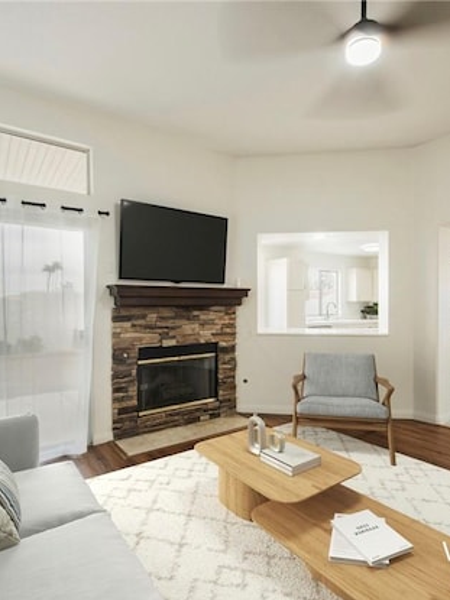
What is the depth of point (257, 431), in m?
2.402
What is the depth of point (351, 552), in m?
1.532
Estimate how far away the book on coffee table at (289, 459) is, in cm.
219.1
